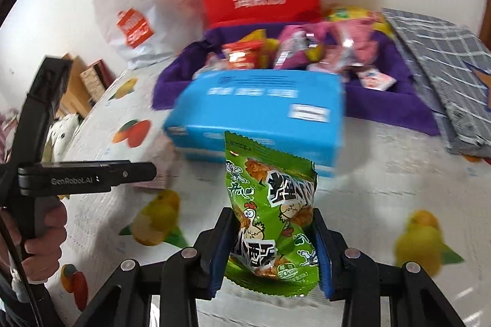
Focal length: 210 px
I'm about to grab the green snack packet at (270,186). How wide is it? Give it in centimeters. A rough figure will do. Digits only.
4
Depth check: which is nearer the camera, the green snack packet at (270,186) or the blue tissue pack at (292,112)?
green snack packet
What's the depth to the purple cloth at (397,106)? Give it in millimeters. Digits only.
187
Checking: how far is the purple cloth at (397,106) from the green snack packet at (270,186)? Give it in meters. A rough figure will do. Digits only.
0.18
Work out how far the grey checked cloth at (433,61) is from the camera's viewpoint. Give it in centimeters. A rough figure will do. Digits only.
19
